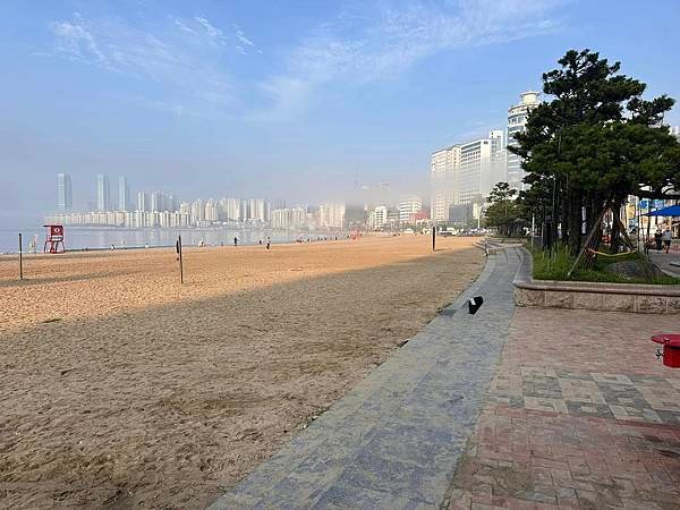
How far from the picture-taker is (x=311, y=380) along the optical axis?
5.20 metres

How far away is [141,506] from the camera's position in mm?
2771

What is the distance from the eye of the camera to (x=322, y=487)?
109 inches

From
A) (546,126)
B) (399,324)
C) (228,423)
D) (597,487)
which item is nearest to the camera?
(597,487)

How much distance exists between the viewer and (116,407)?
445 cm

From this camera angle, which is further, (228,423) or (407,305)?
(407,305)

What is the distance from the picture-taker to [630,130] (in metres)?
9.09

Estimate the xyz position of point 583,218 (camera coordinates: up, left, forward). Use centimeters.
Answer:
(124, -820, 1524)

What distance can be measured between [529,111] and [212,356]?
16.6 m

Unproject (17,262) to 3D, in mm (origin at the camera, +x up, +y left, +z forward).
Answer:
(-451, 19729, 27641)

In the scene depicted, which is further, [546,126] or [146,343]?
[546,126]

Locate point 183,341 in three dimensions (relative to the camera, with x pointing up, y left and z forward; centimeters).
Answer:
(-140, 254, 730)

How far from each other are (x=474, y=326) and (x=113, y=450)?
18.7 ft

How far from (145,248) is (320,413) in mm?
46872

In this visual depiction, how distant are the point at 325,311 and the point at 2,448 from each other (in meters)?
6.83

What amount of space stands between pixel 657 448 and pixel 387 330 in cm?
484

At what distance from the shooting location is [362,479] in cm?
286

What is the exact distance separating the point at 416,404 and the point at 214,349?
366 cm

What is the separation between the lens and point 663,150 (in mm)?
9008

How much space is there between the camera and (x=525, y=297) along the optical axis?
9.38 m

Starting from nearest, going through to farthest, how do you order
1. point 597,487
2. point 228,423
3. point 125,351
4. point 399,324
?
point 597,487 → point 228,423 → point 125,351 → point 399,324

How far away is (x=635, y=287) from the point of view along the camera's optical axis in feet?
28.2

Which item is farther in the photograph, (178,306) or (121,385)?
(178,306)
